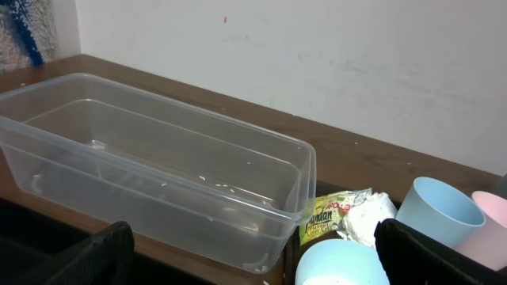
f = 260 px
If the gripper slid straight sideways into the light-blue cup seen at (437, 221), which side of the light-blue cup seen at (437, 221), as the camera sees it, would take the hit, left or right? left
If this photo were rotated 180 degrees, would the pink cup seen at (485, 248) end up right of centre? no
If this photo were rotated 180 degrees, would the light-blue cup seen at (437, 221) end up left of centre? yes
